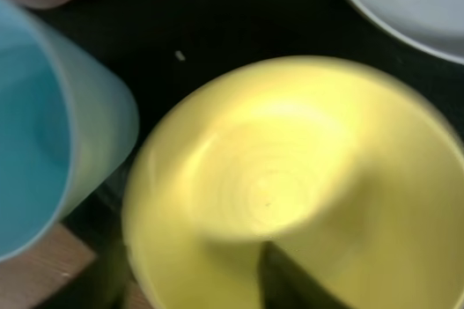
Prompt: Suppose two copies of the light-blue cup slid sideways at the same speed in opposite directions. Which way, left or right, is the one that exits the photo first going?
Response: Left.

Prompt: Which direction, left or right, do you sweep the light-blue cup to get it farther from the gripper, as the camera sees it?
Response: Left.

